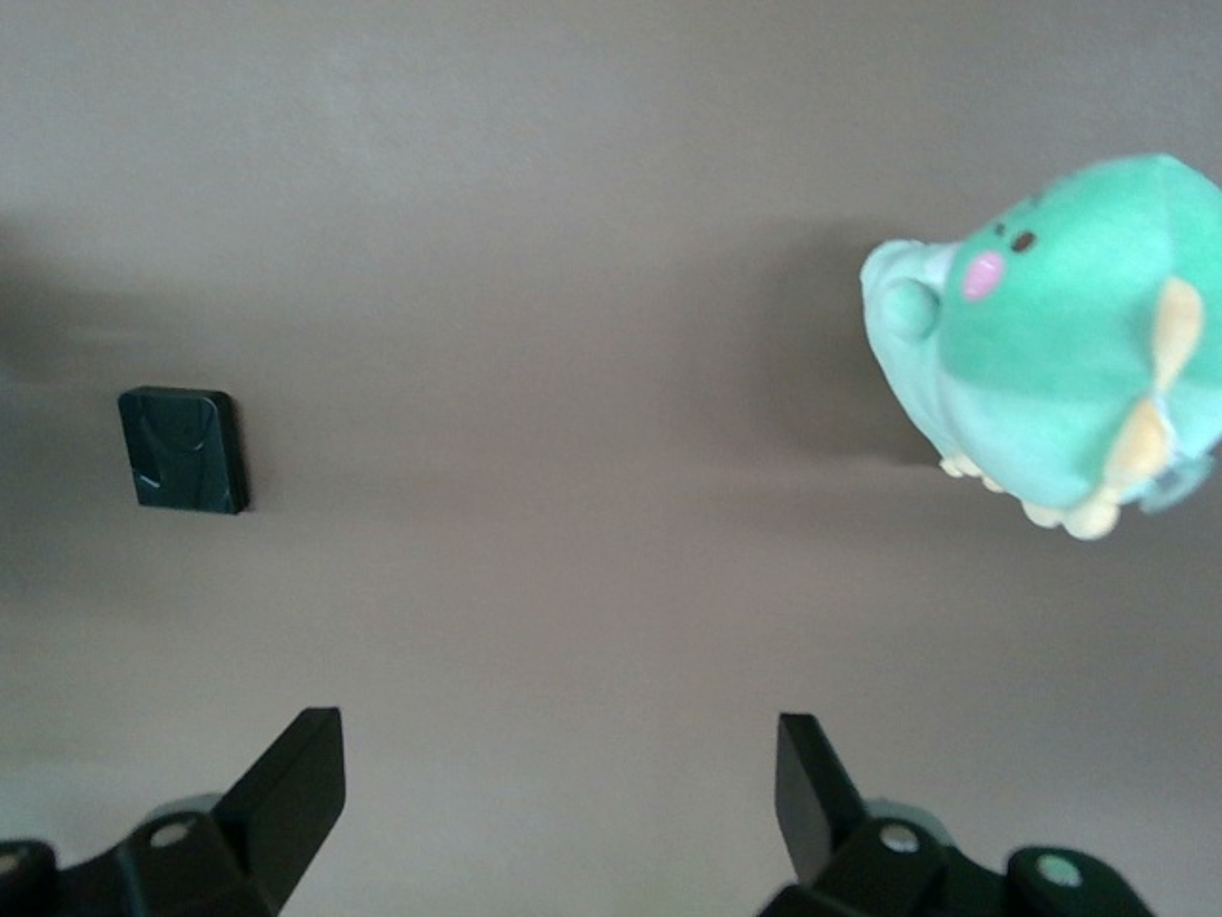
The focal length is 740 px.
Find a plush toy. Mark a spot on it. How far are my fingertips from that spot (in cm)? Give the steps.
Where the fingertips would meet: pixel (567, 730), depth ≈ 16.4 cm
Plush toy: pixel (1045, 344), depth ≈ 24.7 cm
Ahead = object depth - fingertip depth = 24.7 - 16.4 = 8.3 cm
Right of the fingertips ≈ 15.5 cm
Down from the fingertips ≈ -9.9 cm
Total distance = √(ahead² + right² + down²) = √(8.3² + 15.5² + (-9.9)²) = 20.2 cm
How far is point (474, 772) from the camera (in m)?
0.563
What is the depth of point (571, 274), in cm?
42.9
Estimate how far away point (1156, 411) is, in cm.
23.5
